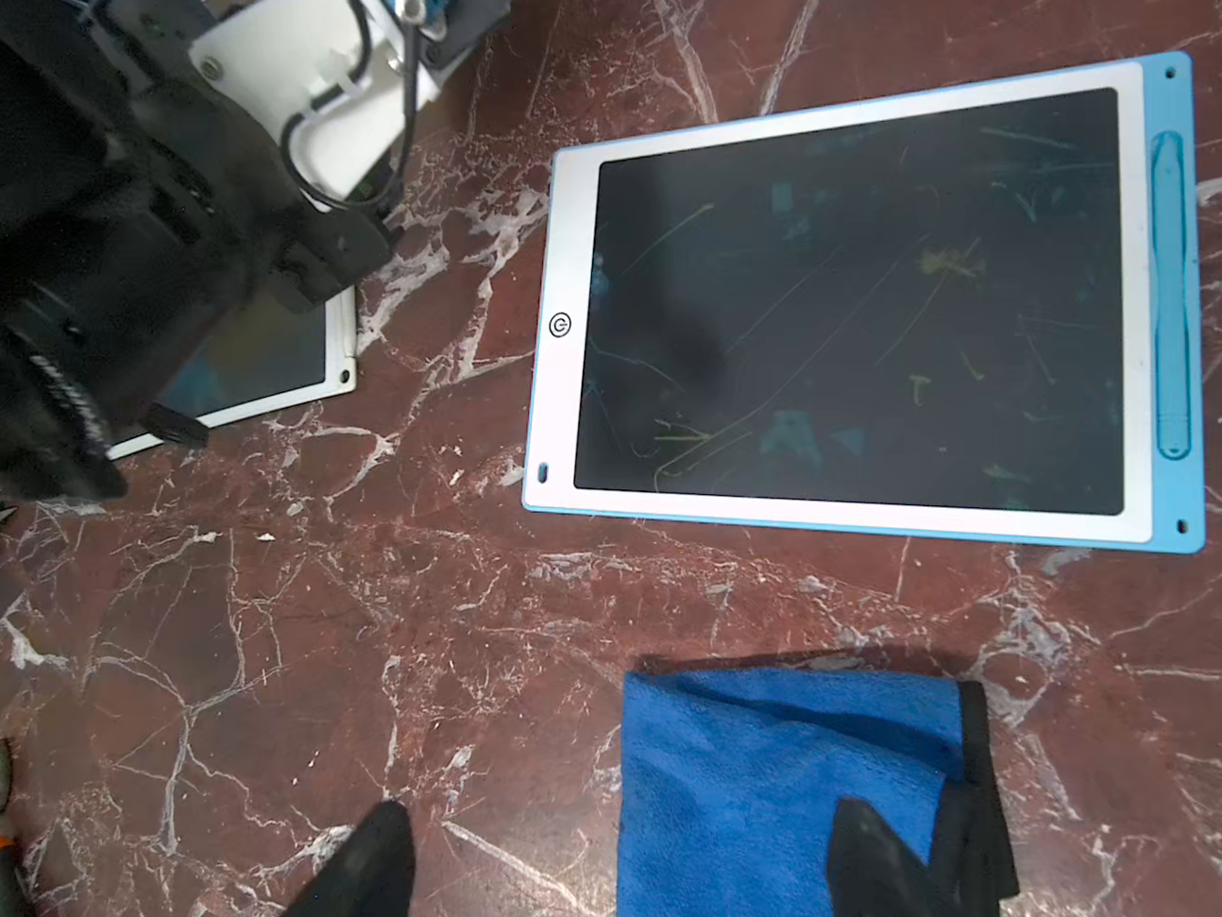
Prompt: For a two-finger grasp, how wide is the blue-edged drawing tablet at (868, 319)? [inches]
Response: 7.4

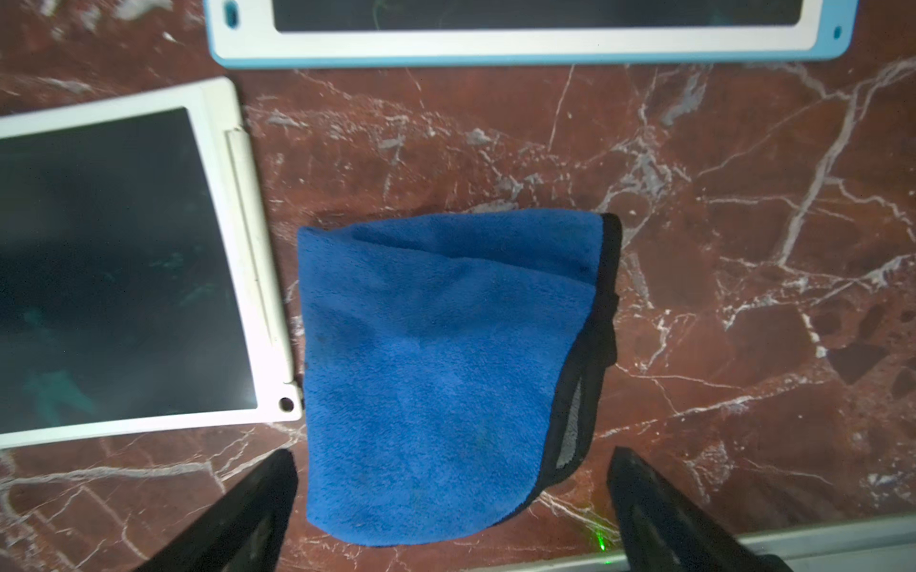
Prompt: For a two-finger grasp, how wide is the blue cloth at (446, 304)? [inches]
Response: 4.8

